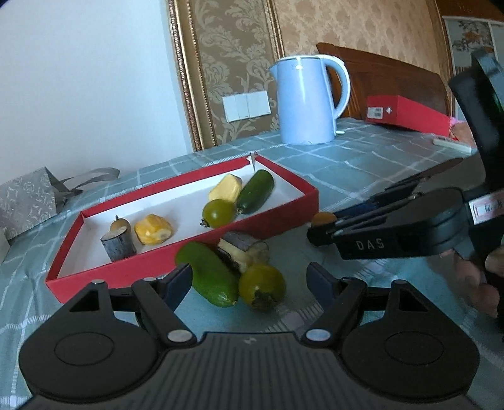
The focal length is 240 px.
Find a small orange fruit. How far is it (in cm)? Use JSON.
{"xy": [322, 219], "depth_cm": 21.4}
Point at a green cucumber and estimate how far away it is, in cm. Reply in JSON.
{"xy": [207, 274], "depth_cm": 17.4}
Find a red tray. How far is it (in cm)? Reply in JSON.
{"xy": [151, 268], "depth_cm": 20.4}
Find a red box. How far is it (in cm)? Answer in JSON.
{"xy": [406, 114], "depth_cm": 56.3}
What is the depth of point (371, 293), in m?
0.09
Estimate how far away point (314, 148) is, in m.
0.53
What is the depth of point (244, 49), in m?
0.68
